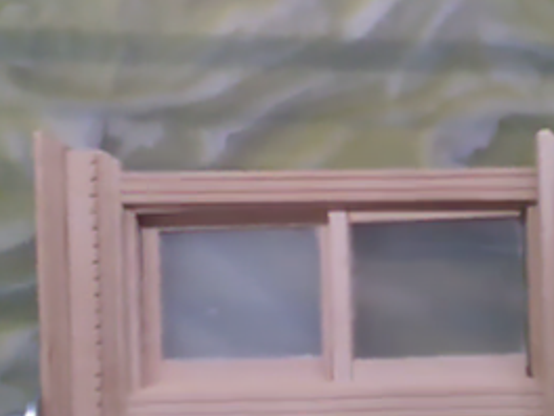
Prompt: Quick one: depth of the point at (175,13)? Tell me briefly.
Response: Approximately 0.288 metres.

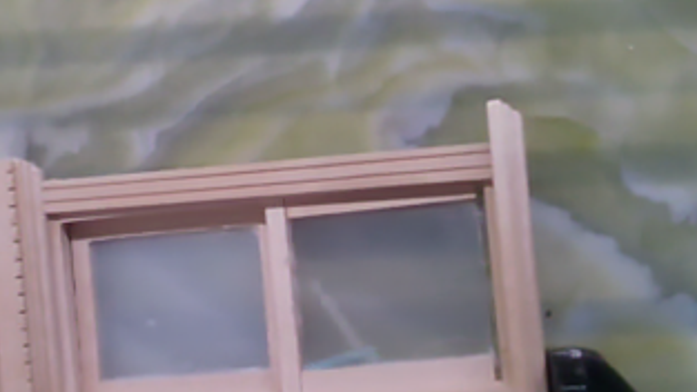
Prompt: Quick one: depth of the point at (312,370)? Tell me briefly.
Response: Approximately 0.259 metres.

